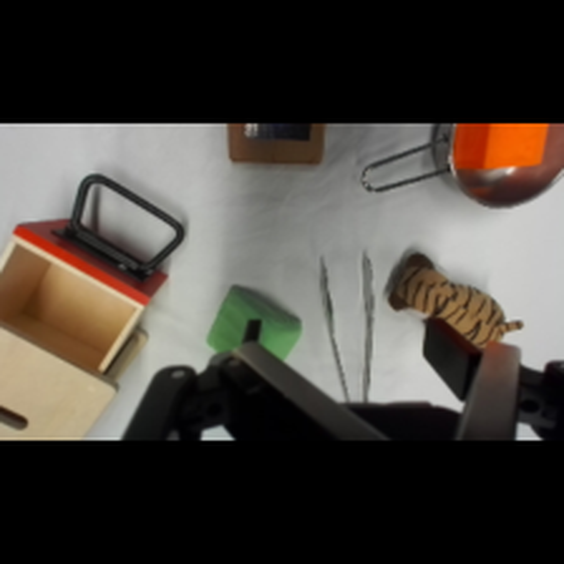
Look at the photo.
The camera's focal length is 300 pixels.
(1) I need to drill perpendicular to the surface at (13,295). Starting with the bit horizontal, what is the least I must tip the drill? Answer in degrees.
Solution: 2
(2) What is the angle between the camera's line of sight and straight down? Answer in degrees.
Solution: 19
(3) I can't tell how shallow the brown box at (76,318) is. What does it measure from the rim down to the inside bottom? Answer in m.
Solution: 0.09
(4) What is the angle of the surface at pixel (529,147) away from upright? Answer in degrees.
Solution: 87
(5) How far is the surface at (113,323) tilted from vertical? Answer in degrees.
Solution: 88
